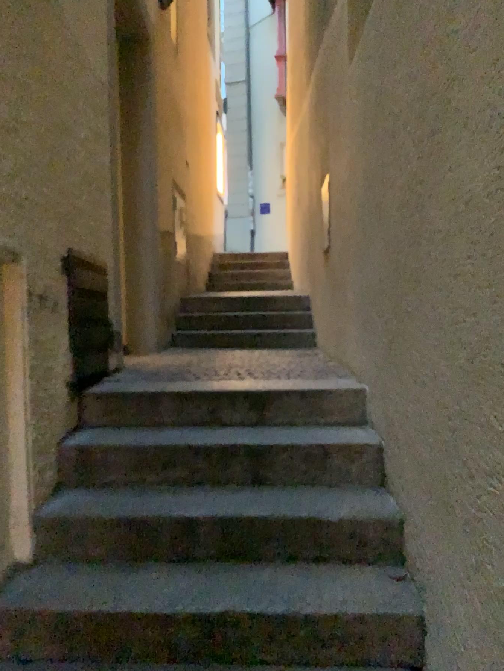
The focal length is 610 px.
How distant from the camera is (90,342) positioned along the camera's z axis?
296 centimetres

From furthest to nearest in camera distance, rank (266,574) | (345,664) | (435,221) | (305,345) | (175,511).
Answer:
(305,345) > (175,511) > (266,574) > (345,664) > (435,221)

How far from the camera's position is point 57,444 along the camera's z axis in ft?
8.14

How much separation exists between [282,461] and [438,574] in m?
0.97

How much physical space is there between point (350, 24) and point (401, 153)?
1.41m

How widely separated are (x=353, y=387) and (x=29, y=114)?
1.77m

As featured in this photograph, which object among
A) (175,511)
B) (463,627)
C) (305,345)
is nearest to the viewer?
(463,627)

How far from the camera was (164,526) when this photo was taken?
2.14 m

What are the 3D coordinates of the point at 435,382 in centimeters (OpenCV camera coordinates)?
(50, 13, 165)

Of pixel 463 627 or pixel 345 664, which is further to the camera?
pixel 345 664

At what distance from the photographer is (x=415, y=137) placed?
1.84 meters

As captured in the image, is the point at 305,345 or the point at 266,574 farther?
the point at 305,345

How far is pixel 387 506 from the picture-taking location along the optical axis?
7.18ft

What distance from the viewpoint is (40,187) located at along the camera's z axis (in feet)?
7.56

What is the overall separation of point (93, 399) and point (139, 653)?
1348mm

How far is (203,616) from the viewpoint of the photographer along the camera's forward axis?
71.0 inches

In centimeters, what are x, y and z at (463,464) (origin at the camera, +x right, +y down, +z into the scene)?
(49, 30, 140)

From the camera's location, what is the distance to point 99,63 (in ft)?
10.1

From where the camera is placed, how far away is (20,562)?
2.11 metres

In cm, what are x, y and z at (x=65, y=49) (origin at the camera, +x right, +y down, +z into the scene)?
(-80, -123, 261)

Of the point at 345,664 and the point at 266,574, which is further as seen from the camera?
the point at 266,574

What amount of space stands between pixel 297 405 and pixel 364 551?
86cm

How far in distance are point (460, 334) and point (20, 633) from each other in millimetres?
1556
